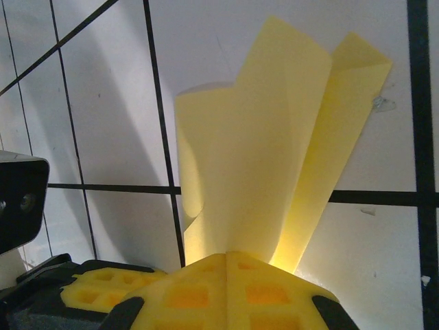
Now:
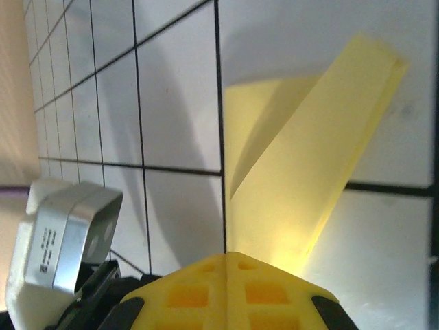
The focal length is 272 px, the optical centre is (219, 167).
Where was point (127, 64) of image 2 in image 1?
[51, 67]
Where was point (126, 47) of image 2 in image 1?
[48, 48]
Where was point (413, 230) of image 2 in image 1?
[400, 247]
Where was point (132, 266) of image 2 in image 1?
hidden
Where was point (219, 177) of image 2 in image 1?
[168, 194]
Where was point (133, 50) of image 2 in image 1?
[56, 50]
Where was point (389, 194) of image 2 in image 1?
[369, 204]
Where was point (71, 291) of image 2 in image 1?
out of view
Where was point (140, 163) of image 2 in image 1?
[80, 183]
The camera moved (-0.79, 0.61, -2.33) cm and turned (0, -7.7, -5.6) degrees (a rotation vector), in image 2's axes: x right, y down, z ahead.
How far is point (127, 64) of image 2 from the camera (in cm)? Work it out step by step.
In image 1: (51, 67)
Lens distortion: small
With the camera's turn undone = (51, 67) rotated by (0, 7.7, 5.6) degrees = (107, 60)
Disparity in x = 107 - 127 = -20 px
Pixels from centre = 107 - 219 = -112 px
Depth = (focal length × move right - pixels from centre × move ahead) / disparity = (272 × (-0.79) - (-112) × (-2.33)) / (-20) = (-214.88 - 260.96) / (-20) = -475.84 / (-20) = 23.8 cm
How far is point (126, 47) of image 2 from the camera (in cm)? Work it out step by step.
In image 1: (48, 48)
Lens distortion: small
With the camera's turn undone = (48, 48) rotated by (0, 7.7, 5.6) degrees = (106, 43)
Disparity in x = 106 - 126 = -20 px
Pixels from centre = 106 - 219 = -113 px
Depth = (focal length × move right - pixels from centre × move ahead) / disparity = (272 × (-0.79) - (-113) × (-2.33)) / (-20) = (-214.88 - 263.29) / (-20) = -478.17 / (-20) = 23.9 cm
